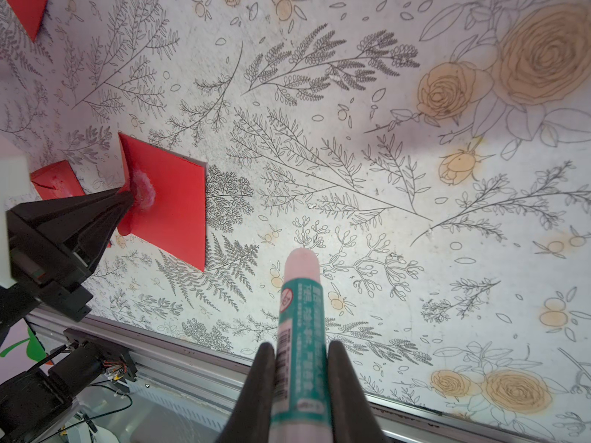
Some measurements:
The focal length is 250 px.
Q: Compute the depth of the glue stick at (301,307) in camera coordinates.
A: about 92 mm
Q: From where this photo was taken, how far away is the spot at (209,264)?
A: about 250 mm
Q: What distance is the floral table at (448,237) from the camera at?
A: about 148 mm
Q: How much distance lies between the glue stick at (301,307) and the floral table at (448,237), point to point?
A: about 109 mm
